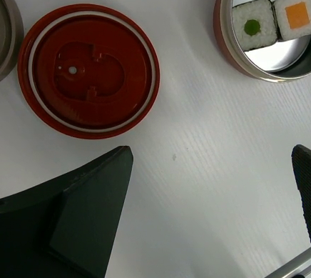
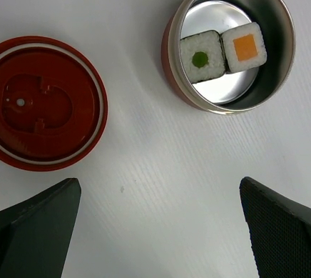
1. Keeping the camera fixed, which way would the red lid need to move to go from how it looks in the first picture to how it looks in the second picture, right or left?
left
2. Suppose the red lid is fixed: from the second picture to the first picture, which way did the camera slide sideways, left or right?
left
